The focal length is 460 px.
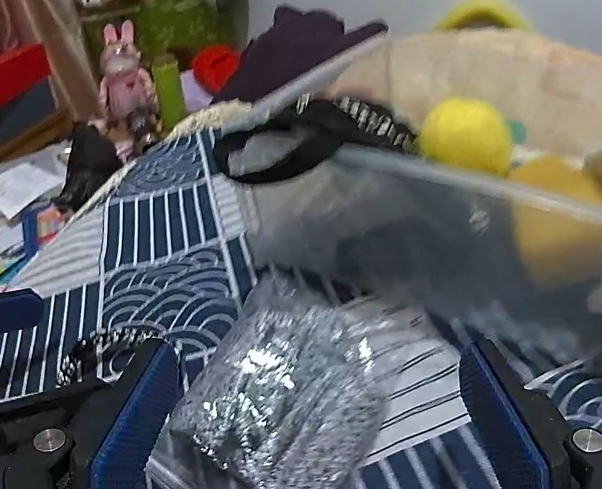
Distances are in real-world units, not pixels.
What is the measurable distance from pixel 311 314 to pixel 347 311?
30mm

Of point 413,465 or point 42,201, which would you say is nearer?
point 413,465

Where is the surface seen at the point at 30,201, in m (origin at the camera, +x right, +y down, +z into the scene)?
(-0.476, -0.072, 0.706)

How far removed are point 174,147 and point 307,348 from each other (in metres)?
0.247

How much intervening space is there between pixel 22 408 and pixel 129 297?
0.113 metres

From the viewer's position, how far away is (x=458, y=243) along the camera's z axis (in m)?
0.155

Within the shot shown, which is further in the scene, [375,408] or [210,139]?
[210,139]

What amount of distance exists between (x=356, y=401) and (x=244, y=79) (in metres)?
0.680

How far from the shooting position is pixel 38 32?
1396mm

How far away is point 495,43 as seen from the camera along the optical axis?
0.650m

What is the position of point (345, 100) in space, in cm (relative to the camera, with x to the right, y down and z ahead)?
(1.7, -5.5, 17.1)

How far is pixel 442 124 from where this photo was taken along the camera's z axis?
0.626 ft

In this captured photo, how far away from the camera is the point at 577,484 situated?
0.063m

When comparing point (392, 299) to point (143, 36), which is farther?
point (143, 36)

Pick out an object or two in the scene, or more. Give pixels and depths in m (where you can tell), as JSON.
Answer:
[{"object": "clear plastic bin", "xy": [552, 260]}, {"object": "green bottle", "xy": [169, 82], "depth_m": 0.959}, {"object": "patterned cushion", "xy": [552, 74], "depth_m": 0.579}, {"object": "pink rabbit toy", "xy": [125, 82], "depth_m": 0.965}, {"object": "yellow ball", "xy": [467, 134], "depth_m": 0.188}, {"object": "yellow sponge", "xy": [560, 215], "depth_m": 0.123}]

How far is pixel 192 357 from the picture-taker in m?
0.193

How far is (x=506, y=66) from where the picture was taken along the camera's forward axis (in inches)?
23.82

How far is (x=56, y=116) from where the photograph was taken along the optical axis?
100.4 centimetres
